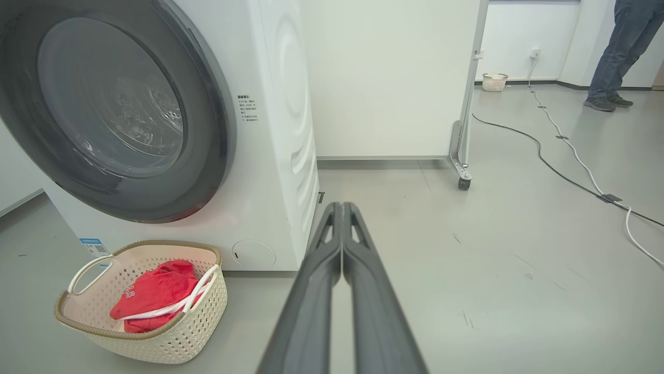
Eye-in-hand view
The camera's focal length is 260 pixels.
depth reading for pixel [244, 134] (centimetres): 47.5
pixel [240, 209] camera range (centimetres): 56.6
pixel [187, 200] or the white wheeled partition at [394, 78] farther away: white wheeled partition at [394, 78]
